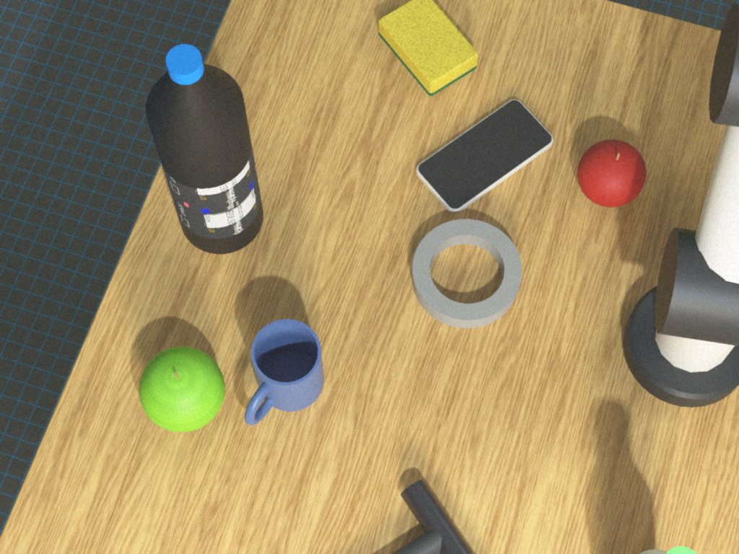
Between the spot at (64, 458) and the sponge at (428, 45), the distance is 0.58 meters.
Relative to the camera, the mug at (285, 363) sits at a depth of 1.33 meters.
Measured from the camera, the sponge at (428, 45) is 1.44 meters away.
